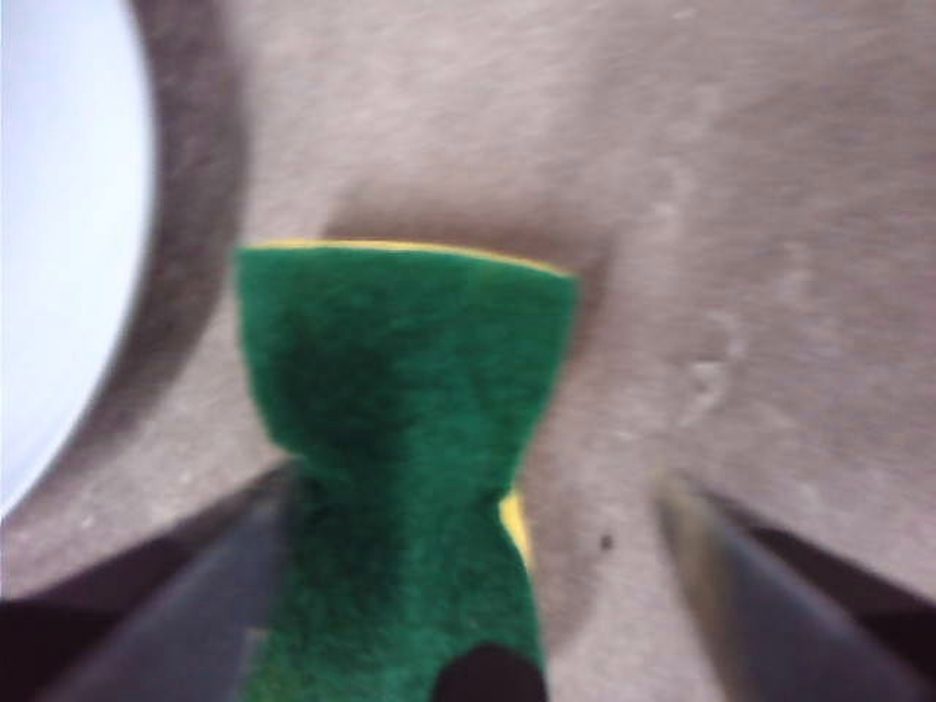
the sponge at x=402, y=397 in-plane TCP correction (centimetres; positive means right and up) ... (-1.5, 1.9)
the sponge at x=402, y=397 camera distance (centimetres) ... 12.6
